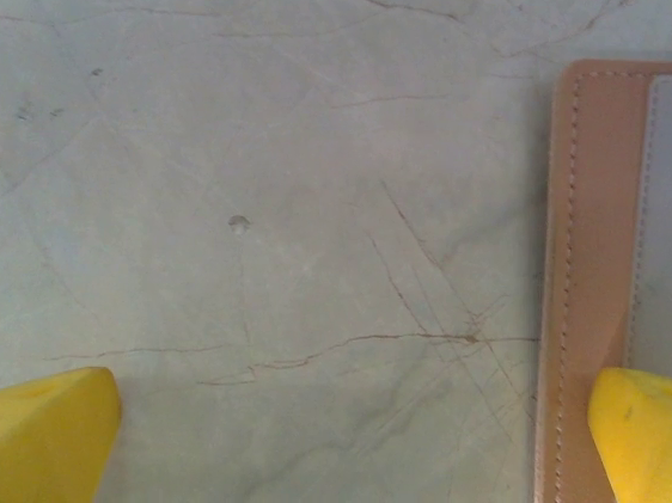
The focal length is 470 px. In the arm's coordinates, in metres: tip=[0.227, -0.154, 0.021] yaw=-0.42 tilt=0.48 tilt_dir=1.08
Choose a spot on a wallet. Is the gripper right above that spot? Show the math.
Wallet: pixel (642, 287)
Spot straight below the gripper: (353, 384)
Offset right in the image ≈ 0.059 m
Offset up in the image ≈ 0.021 m
Image right, in the arm's axes = (cos(yaw), sin(yaw)) = (cos(-0.42), sin(-0.42)) = (0.913, -0.408)
Image up, in the arm's axes = (-sin(yaw), cos(yaw)) = (0.408, 0.913)
Move = offset right × image right + offset up × image up = 0.059 × (0.913, -0.408) + 0.021 × (0.408, 0.913) = (0.062, -0.005) m
Goal = tip + move = (0.227, -0.154) + (0.062, -0.005) = (0.289, -0.159) m
Distance to move = √(0.062² + (-0.005)²) = 0.062 m
Lined up (within 0.02 m)? 0.062 ≥ 0.02, so no
